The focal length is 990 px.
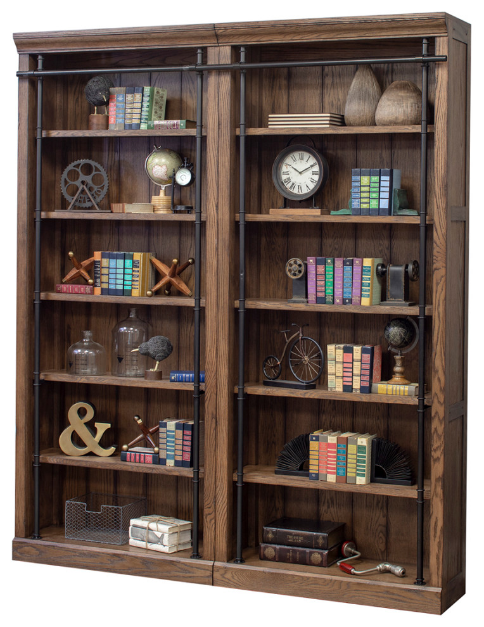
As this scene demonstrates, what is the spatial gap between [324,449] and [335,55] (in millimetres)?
1955

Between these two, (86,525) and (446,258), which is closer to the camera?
(446,258)

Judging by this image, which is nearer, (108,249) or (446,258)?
(446,258)

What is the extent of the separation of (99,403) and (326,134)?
1.95 metres

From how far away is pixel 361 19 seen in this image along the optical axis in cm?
457

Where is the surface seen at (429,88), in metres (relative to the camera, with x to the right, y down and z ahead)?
(0.91, -1.09, 4.85)

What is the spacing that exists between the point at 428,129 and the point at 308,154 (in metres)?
0.62

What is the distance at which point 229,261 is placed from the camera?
4.86 meters

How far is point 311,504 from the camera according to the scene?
204 inches

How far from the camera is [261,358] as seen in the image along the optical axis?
5.19m

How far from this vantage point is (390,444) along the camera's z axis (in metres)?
4.82

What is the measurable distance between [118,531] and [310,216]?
1.98 m

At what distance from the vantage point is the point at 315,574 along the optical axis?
15.6 feet

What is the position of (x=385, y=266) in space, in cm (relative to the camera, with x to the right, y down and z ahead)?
(69, -23, 481)

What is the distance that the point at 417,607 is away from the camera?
4578mm

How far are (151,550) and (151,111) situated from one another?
89.0 inches

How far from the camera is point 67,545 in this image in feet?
17.0

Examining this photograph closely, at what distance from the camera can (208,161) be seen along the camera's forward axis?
488 cm

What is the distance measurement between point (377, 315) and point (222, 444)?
1.01 m

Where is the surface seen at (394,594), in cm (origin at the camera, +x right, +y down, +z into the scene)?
(71, 130, 461)
